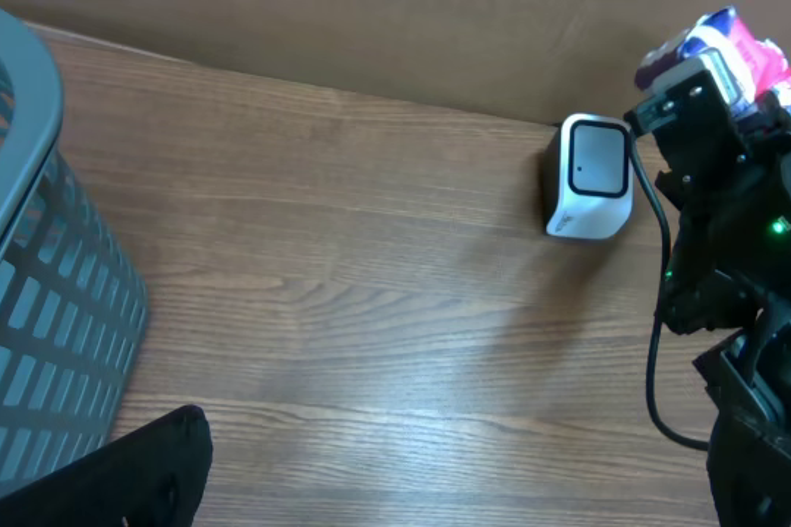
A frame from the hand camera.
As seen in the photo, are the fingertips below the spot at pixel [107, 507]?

No.

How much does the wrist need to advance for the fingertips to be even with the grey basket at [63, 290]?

The fingertips would draw level with the grey basket after a forward move of 17.8 cm.

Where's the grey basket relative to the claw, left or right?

Relative to the end effector, the grey basket falls on the left.

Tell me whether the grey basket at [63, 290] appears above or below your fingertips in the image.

In the image, the grey basket at [63, 290] is above the fingertips.

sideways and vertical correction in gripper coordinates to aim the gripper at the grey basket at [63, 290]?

Aligning the claw with the grey basket at [63, 290] in the end effector's frame takes 23.5 cm to the left and 6.7 cm down.

